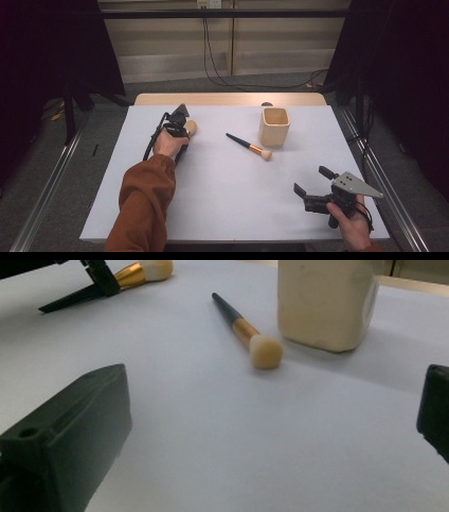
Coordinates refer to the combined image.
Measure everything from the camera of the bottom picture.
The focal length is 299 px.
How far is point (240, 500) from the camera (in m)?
0.168
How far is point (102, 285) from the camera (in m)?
0.398
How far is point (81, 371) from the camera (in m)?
0.274
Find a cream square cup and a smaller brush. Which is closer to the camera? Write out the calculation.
Cream square cup: at (330, 278), depth ~ 24.0 cm
Smaller brush: at (240, 330), depth ~ 30.0 cm
Comparison: 24.0 < 30.0
Closer: cream square cup
